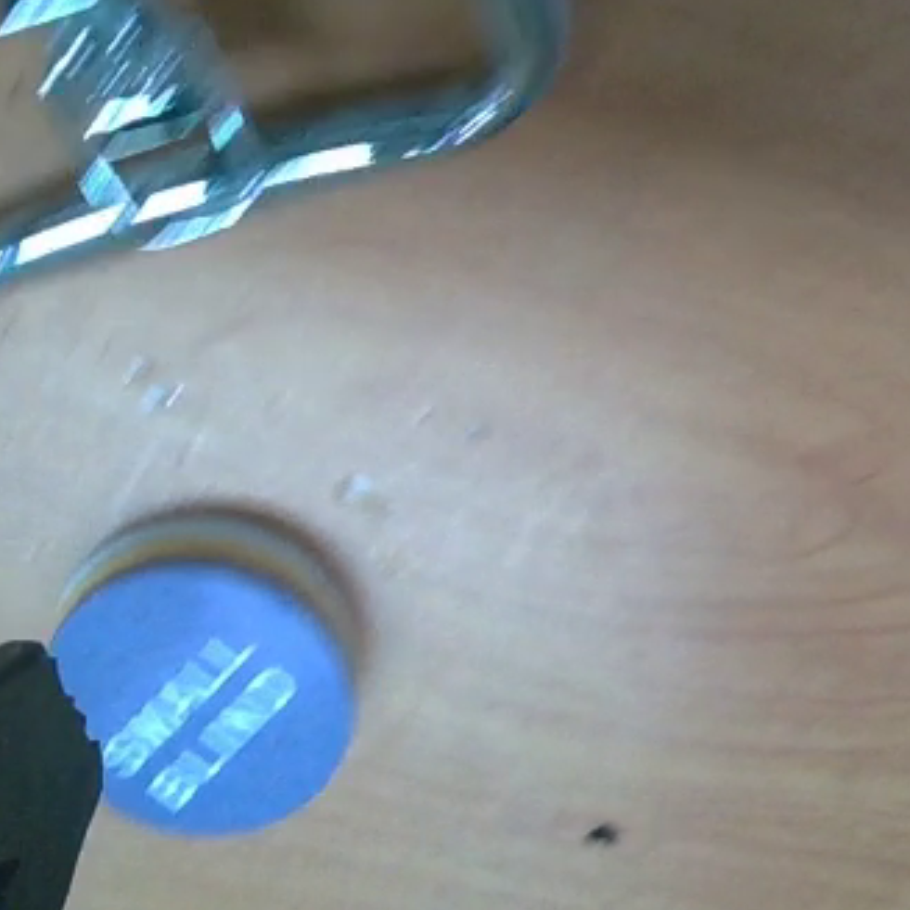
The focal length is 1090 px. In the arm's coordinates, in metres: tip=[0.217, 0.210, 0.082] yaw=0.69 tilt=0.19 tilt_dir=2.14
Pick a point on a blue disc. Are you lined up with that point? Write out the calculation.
Blue disc: at (204, 699)
Spot straight below the gripper: (560, 414)
Error right in the picture ≈ -0.054 m
Error up in the picture ≈ -0.041 m
Picture right, in the arm's axes = (cos(yaw), sin(yaw)) = (cos(0.69), sin(0.69)) = (0.771, 0.637)
Picture up, in the arm's axes = (-sin(yaw), cos(yaw)) = (-0.637, 0.771)
Move = error right · picture right + error up · picture up = -0.054 · (0.771, 0.637) + (-0.041) · (-0.637, 0.771) = (-0.016, -0.066) m
New position = tip + move = (0.217, 0.210) + (-0.016, -0.066) = (0.201, 0.144) m
Length of the move = √((-0.016)² + (-0.066)²) = 0.068 m
Lined up (within 0.02 m)? 0.068 ≥ 0.02, so no
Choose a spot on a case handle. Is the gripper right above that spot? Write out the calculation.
Case handle: at (499, 68)
Spot straight below the gripper: (560, 414)
Error right in the picture ≈ -0.008 m
Error up in the picture ≈ 0.052 m
Picture right, in the arm's axes = (cos(yaw), sin(yaw)) = (cos(0.69), sin(0.69)) = (0.771, 0.637)
Picture up, in the arm's axes = (-sin(yaw), cos(yaw)) = (-0.637, 0.771)
Move = error right · picture right + error up · picture up = -0.008 · (0.771, 0.637) + 0.052 · (-0.637, 0.771) = (-0.039, 0.035) m
New position = tip + move = (0.217, 0.210) + (-0.039, 0.035) = (0.178, 0.245) m
Length of the move = √((-0.039)² + 0.035²) = 0.052 m
Lined up (within 0.02 m)? 0.052 ≥ 0.02, so no
